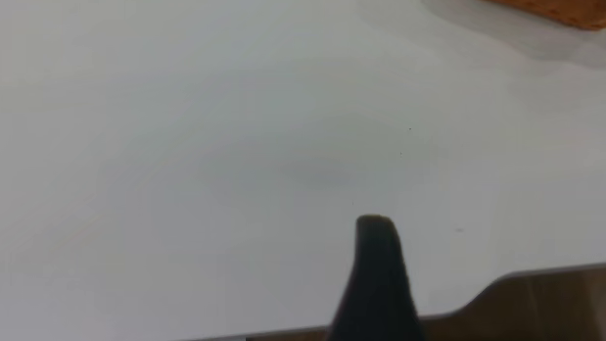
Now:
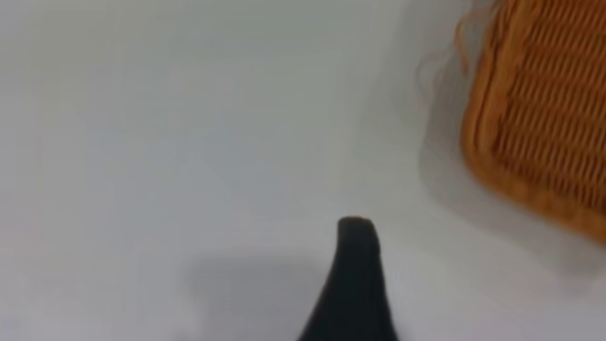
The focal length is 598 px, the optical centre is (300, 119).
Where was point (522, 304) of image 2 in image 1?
[501, 81]
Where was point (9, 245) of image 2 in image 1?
[93, 39]
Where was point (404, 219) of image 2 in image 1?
[406, 26]
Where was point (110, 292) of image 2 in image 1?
[169, 70]
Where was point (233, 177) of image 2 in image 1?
out of view
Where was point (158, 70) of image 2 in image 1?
out of view
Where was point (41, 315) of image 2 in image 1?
[114, 84]
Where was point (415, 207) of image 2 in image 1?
[415, 18]
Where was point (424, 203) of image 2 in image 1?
[422, 16]
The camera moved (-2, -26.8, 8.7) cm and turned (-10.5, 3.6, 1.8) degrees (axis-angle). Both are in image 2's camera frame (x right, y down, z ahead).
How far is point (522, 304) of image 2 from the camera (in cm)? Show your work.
Same point in image 1: (501, 81)
Lens distortion: small
Without the rotation = (501, 81) rotated by (10.5, -3.6, -1.8) degrees = (462, -36)
Parallax in y = -36 - 304 = -340 px
Pixels from centre = -36 - 119 = -155 px
Depth = (focal length · move down - pixels from centre · move ahead) / parallax = (598 · (-26.8) - (-155) · 8.7) / (-340) = (-16026.4 - (-1348.5)) / (-340) = -14677.9 / (-340) = 43.2 cm
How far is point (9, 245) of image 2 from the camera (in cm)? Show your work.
Same point in image 1: (93, 39)
Lens distortion: small
Without the rotation = (93, 39) rotated by (10.5, -3.6, -1.8) degrees = (36, -72)
Parallax in y = -72 - 245 = -317 px
Pixels from centre = -72 - 119 = -191 px
Depth = (focal length · move down - pixels from centre · move ahead) / parallax = (598 · (-26.8) - (-191) · 8.7) / (-317) = (-16026.4 - (-1661.7)) / (-317) = -14364.7 / (-317) = 45.3 cm
